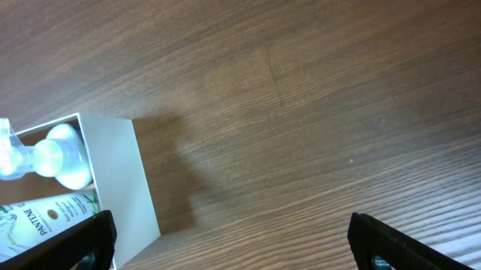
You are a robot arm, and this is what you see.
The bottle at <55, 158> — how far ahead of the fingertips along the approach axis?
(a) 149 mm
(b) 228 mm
(a) 149 mm
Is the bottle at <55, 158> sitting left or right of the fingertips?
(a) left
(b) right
(a) left
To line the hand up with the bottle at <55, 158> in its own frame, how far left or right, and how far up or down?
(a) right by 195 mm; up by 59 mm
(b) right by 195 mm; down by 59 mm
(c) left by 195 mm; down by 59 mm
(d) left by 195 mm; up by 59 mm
(c) left by 195 mm; down by 59 mm
